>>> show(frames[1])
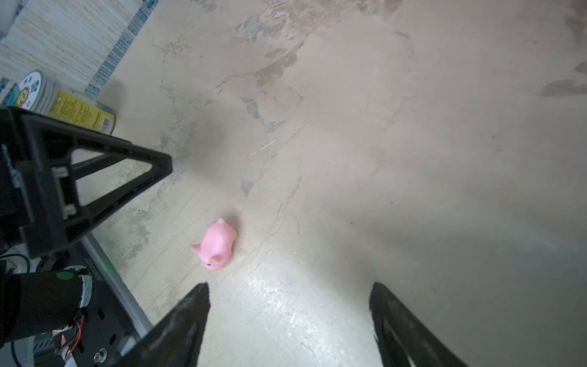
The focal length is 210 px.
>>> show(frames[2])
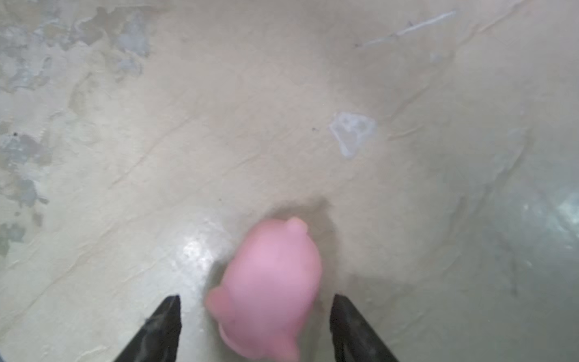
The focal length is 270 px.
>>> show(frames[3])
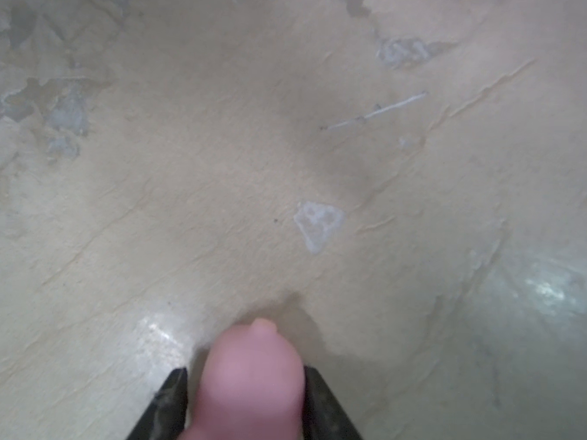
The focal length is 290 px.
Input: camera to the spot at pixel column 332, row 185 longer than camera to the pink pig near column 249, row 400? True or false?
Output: True.
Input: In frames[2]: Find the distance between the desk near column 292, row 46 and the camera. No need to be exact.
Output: The desk near column 292, row 46 sits about 115 mm away.
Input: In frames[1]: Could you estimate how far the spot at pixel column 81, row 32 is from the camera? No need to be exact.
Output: The depth is 385 mm.
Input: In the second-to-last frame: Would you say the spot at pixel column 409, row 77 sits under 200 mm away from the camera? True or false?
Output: True.
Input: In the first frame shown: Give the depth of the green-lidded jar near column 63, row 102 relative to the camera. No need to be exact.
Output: Roughly 281 mm.
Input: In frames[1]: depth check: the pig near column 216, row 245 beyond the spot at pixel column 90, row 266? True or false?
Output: False.
